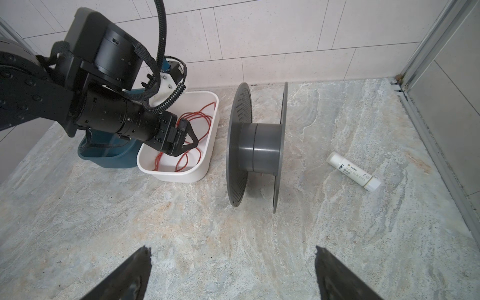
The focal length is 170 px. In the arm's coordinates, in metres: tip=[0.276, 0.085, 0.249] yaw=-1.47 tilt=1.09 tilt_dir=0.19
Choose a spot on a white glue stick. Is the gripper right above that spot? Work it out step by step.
White glue stick: pixel (335, 159)
Going straight down, the gripper lands at: (253, 278)
Offset right in the picture ~ 0.187 m
Offset up in the picture ~ 0.188 m
Picture right, in the arm's axes = (cos(yaw), sin(yaw)) = (cos(-1.47), sin(-1.47)) = (0.101, -0.995)
Picture up, in the arm's axes = (-sin(yaw), cos(yaw)) = (0.995, 0.101)
Move = offset right * picture right + offset up * picture up = 0.187 * (0.101, -0.995) + 0.188 * (0.995, 0.101) = (0.206, -0.167) m
Goal = tip + move = (0.276, 0.085) + (0.206, -0.167) = (0.482, -0.082) m
Distance to move = sqrt(0.206**2 + (-0.167)**2) = 0.265 m
Lined up (within 0.02 m)? 0.265 >= 0.02, so no
